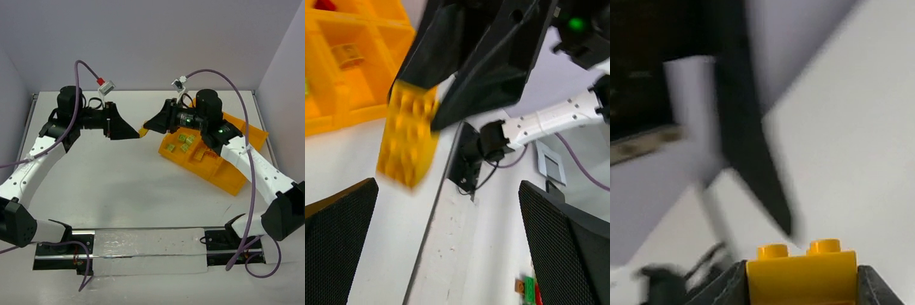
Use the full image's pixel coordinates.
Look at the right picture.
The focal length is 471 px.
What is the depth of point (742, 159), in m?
0.20
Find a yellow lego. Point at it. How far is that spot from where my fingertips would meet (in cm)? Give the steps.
Where the fingertips would meet: pixel (803, 275), depth ≈ 14.9 cm
Yellow lego: pixel (800, 281), depth ≈ 13.5 cm
Ahead = object depth - fingertip depth = 13.5 - 14.9 = -1.4 cm
Right of the fingertips ≈ 0.0 cm
Down from the fingertips ≈ 0.0 cm
Distance = sqrt(ahead^2 + right^2 + down^2) = sqrt((-1.4)^2 + 0.0^2 + 0.0^2) = 1.4 cm
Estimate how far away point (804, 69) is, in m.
0.78
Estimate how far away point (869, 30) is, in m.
0.67
